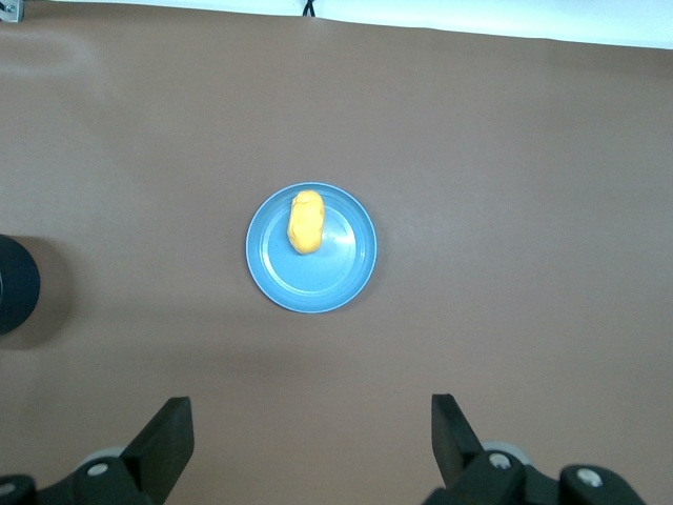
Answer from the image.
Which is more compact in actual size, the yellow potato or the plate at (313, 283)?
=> the yellow potato
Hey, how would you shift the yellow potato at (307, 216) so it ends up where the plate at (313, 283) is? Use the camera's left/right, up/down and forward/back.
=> right by 0.006 m; down by 0.099 m; forward by 0.050 m
